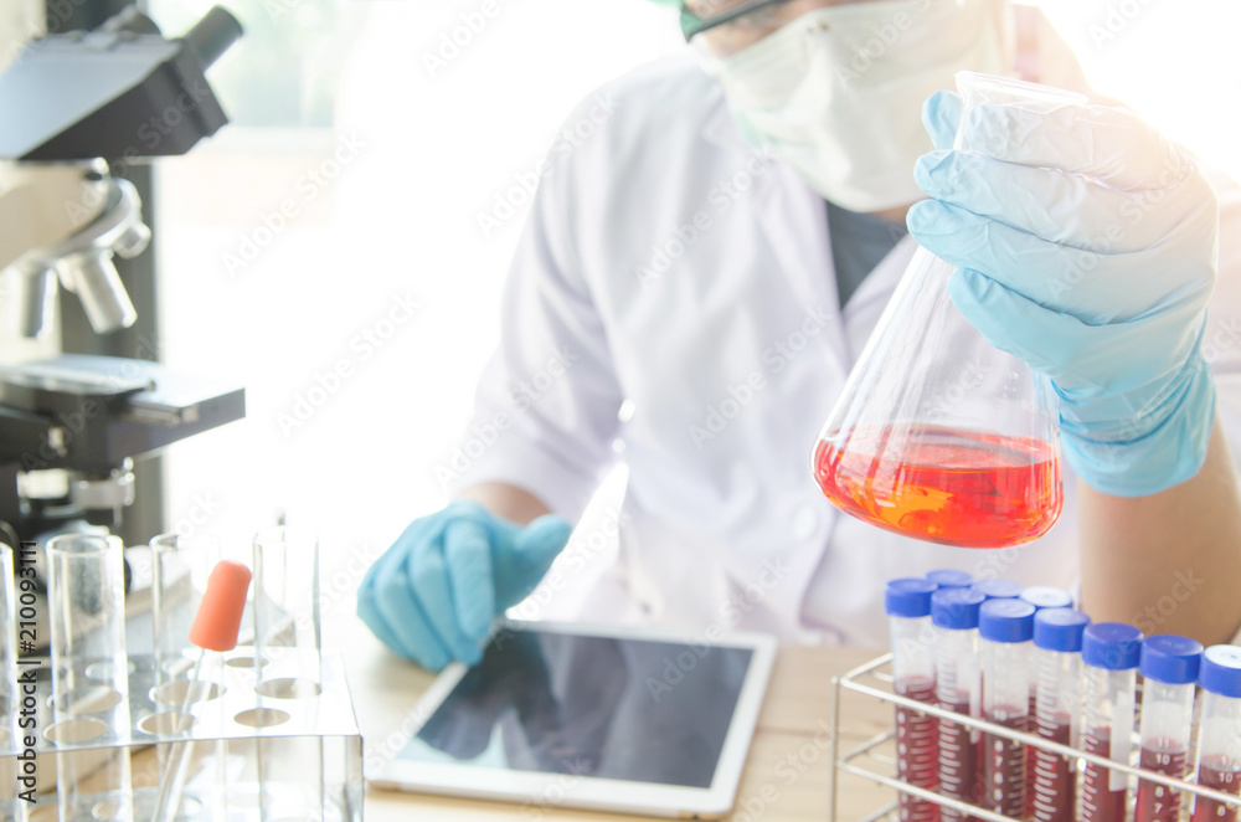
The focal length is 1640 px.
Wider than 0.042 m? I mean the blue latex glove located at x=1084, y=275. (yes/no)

Yes

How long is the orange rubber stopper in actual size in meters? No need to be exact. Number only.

0.03

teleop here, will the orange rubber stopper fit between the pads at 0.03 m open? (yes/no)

Yes

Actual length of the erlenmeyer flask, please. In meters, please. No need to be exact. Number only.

0.17

